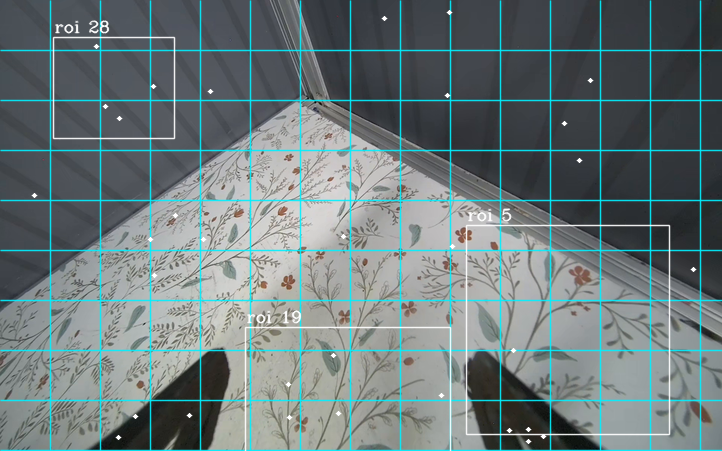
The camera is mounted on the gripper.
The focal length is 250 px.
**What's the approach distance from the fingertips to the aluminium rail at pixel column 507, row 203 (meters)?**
0.215 m

